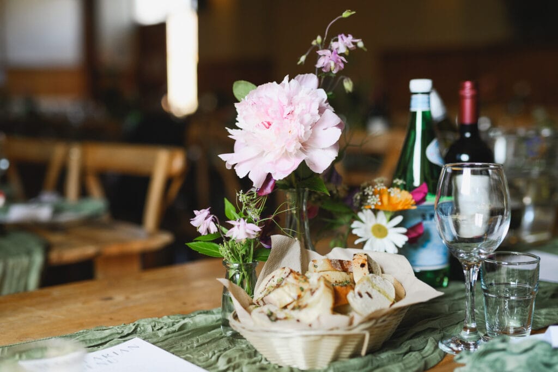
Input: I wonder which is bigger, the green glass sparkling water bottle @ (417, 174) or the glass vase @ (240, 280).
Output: The green glass sparkling water bottle
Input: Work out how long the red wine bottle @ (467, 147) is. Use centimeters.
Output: About 30.3 cm
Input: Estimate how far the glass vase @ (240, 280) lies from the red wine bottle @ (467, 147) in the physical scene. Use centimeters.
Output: About 47.4 cm
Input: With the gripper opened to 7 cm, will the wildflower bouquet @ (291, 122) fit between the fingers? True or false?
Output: False
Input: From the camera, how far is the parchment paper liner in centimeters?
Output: About 97.2 cm
